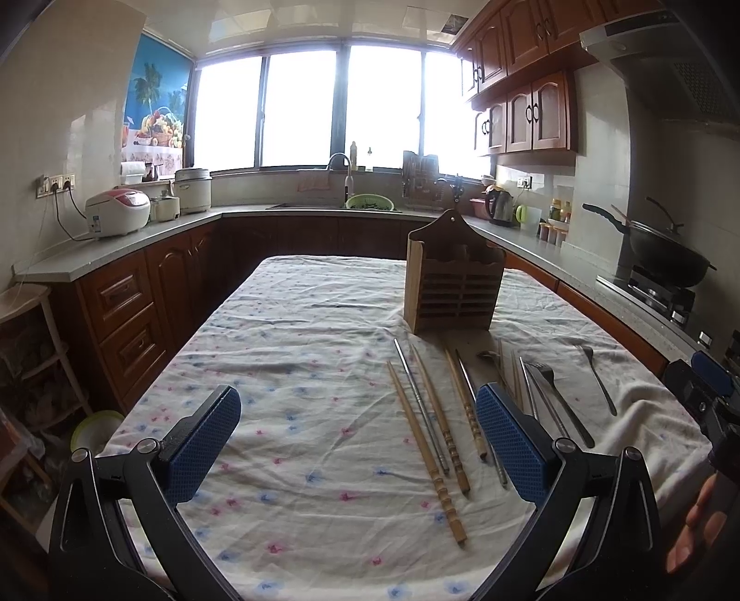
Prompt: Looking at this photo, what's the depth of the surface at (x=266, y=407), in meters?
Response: 0.273

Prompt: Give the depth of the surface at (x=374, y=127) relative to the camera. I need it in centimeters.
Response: 200.3

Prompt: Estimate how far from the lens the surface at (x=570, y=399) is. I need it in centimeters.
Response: 27.7

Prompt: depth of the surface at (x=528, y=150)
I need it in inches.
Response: 45.5

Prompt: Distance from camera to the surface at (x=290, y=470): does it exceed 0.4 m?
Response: no

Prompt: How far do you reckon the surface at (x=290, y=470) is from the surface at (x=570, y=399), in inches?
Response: 13.3

